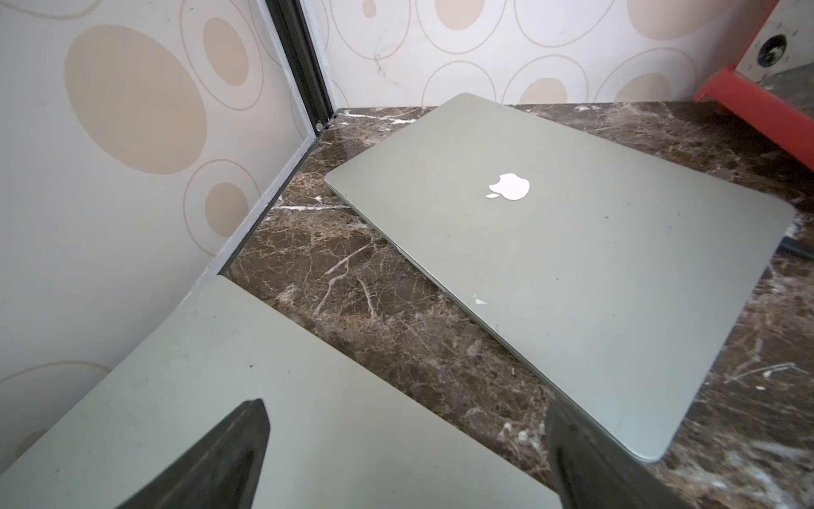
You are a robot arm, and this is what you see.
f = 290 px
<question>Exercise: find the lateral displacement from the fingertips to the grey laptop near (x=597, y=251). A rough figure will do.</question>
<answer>Right: 13 centimetres.</answer>
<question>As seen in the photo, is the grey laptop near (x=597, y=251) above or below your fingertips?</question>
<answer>Above.</answer>
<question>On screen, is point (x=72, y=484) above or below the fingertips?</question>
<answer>Below.</answer>
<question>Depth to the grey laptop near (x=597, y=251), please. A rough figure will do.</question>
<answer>19 centimetres.</answer>
